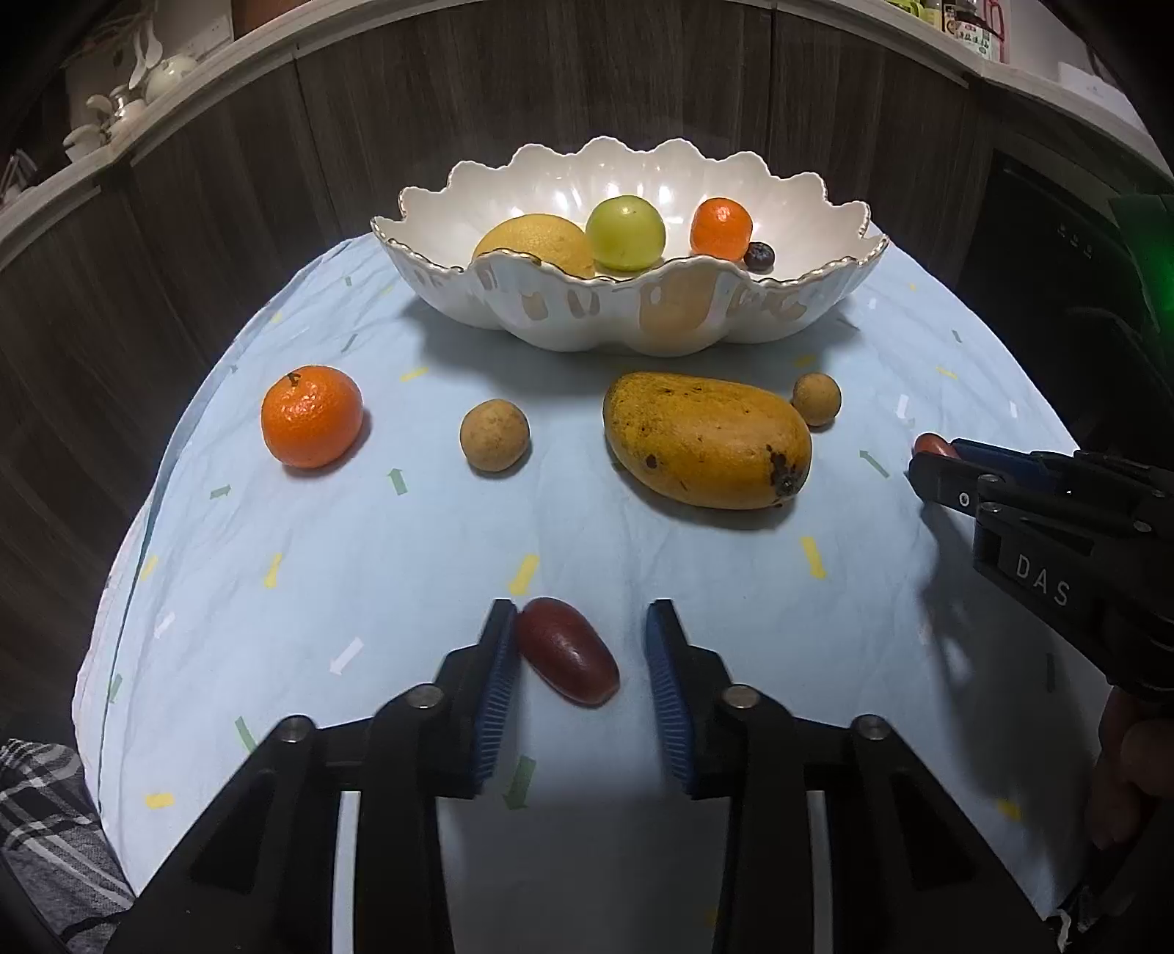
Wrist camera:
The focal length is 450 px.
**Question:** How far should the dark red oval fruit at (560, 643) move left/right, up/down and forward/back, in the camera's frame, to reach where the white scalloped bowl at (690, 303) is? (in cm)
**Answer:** 4.2 cm to the right, then 10.1 cm up, then 2.9 cm forward

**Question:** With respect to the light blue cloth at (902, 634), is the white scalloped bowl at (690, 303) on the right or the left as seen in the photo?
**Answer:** left

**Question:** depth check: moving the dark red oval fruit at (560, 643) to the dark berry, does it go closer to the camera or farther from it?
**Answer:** farther

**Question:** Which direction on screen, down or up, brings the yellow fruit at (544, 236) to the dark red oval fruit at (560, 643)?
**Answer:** down

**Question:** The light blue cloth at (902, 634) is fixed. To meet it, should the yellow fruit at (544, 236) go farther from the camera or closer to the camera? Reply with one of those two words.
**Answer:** closer

